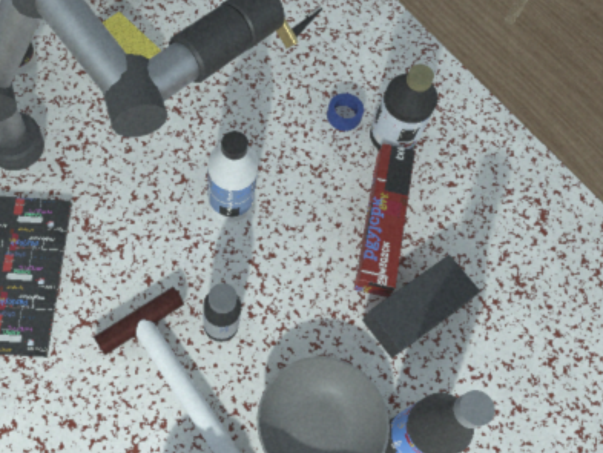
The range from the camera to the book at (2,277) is eight hundred thirty millimetres.
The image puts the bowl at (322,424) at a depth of eight hundred fourteen millimetres.
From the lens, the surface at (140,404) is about eight hundred millimetres away.
